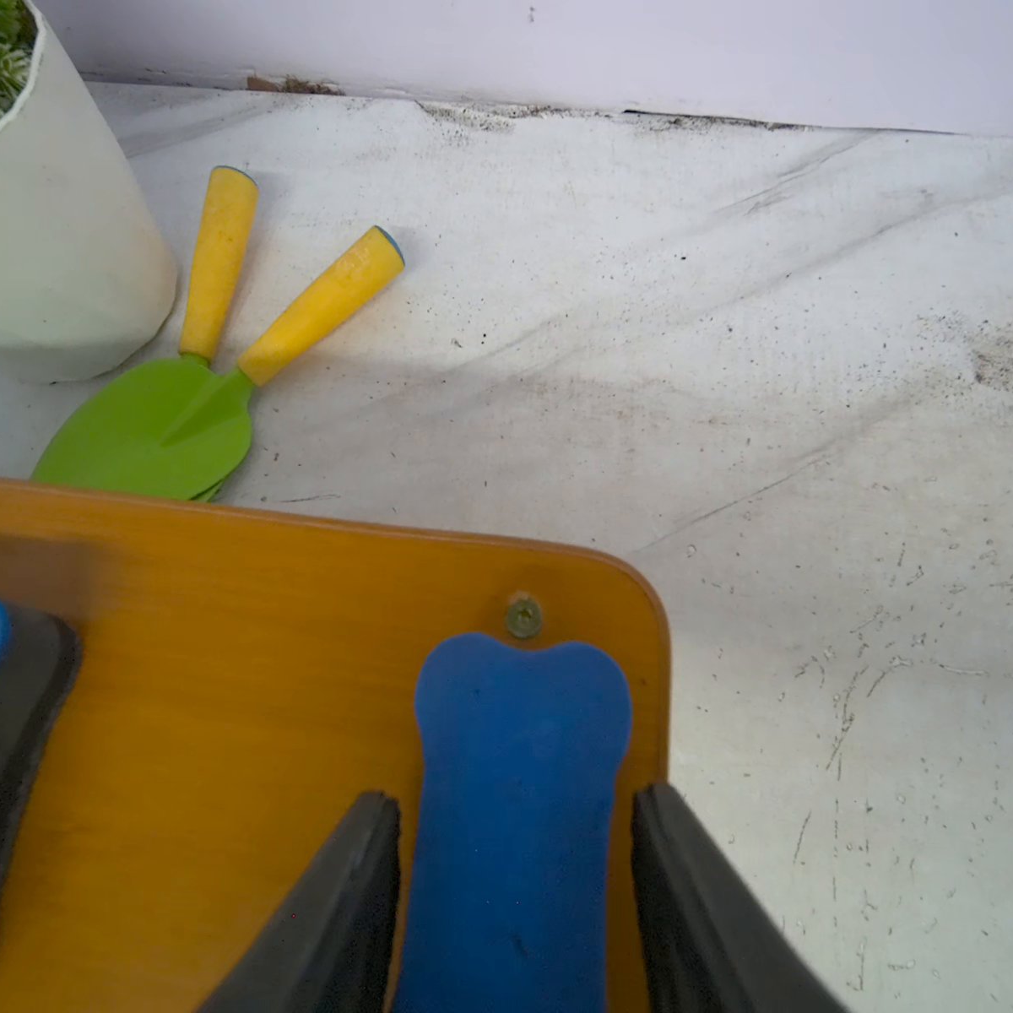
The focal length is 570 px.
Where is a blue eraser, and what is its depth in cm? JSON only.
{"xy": [541, 825], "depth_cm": 8.8}
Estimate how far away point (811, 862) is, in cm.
22.9
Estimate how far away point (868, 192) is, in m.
0.347
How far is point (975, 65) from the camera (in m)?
0.325
